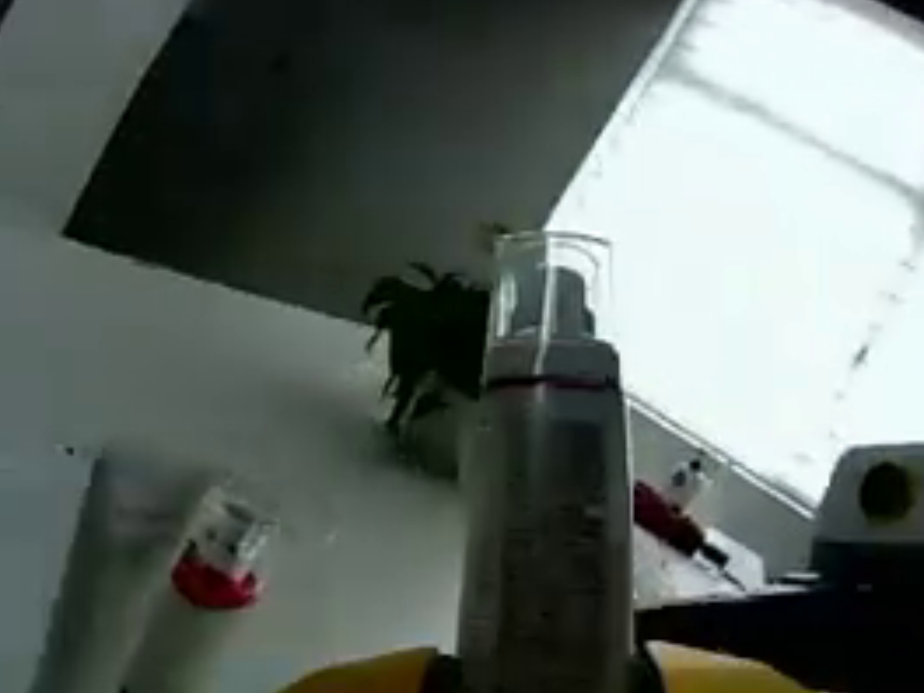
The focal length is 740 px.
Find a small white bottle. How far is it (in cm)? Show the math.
Position in the image: (551, 460)
Opposite edges: (469, 540), (630, 544)
Size in pixels = sqrt((630 - 469)^2 + (544 - 540)^2) = 161 px
Physical size ≈ 2.5 cm
Distance from the camera = focal length * physical size / size in pixels = 740 * 2.5 / 161 = 11.5 cm
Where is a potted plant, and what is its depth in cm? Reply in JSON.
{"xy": [428, 316], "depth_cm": 109.2}
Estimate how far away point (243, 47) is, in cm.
331.6
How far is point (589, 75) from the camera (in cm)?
274.3
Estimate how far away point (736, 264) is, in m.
2.520
